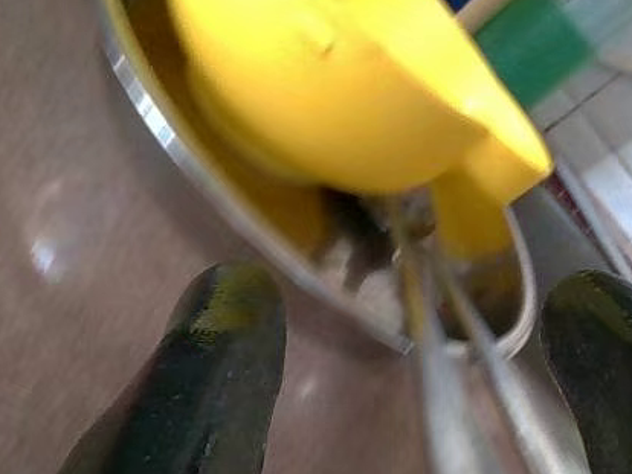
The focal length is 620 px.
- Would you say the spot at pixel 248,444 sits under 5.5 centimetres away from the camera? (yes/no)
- No
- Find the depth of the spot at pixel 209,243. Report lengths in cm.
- 15.2 centimetres
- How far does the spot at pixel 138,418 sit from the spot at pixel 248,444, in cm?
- 1.6 centimetres
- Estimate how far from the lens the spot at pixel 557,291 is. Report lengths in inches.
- 3.9 inches
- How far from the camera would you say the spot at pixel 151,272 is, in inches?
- 5.4 inches
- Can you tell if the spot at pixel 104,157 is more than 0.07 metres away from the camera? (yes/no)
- Yes
